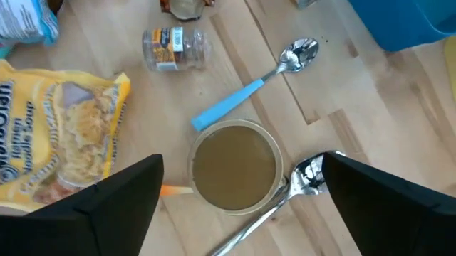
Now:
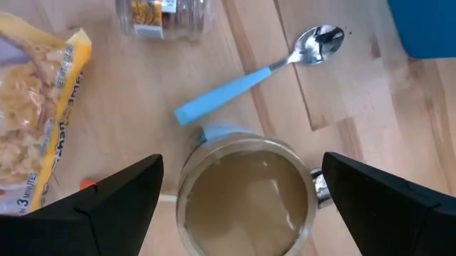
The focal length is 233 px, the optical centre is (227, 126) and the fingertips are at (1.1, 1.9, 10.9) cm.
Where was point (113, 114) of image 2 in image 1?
[148, 129]
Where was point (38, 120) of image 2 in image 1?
[99, 137]
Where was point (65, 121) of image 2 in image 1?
[116, 138]
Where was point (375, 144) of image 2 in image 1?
[369, 128]
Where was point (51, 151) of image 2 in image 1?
[108, 159]
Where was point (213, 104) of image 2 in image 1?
[221, 112]
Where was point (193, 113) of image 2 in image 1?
[206, 121]
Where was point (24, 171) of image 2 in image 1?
[93, 174]
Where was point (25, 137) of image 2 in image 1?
[92, 149]
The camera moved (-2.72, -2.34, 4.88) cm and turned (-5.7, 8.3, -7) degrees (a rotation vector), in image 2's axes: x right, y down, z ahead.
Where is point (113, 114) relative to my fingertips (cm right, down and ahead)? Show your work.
Match in image 1: (148, 129)
Lens distortion: small
Corrected for the turn = (148, 129) rotated by (5.7, -8.3, 7) degrees = (109, 93)
Shift in y = 93 - 114 = -21 px
Pixels from centre = 93 - 126 = -33 px
Depth = (focal length · move down - pixels from centre · move ahead) / shift = (233 · (-2.34) - (-33) · 4.88) / (-21) = (-545.22 - (-161.04)) / (-21) = -384.18 / (-21) = 18.3 cm
Right of the camera = (x - centre x) · depth / focal length = (113 - 227) · 18.3 / 233 = -9.0 cm
Down from the camera = (y - centre y) · depth / focal length = (114 - 126) · 18.3 / 233 = -0.9 cm
From the fingertips = (right, down, depth) - fingertips = (-9.0, -0.9, 18.3) - (1.1, 1.9, 10.9) = (-10.1, -2.8, 7.4) cm
Between the fingers? no
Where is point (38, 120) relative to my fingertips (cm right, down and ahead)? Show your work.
Match in image 1: (99, 137)
Lens distortion: small
Corrected for the turn = (99, 137) rotated by (5.7, -8.3, 7) degrees = (51, 94)
Shift in y = 94 - 120 = -26 px
Pixels from centre = 94 - 126 = -32 px
Depth = (focal length · move down - pixels from centre · move ahead) / shift = (233 · (-2.34) - (-32) · 4.88) / (-26) = (-545.22 - (-156.16)) / (-26) = -389.06 / (-26) = 15.0 cm
Right of the camera ≈ -12.4 cm
Down from the camera ≈ -0.4 cm
From the fingertips = (right, down, depth) - fingertips = (-12.4, -0.4, 15.0) - (1.1, 1.9, 10.9) = (-13.5, -2.3, 4.1) cm
Between the fingers? no
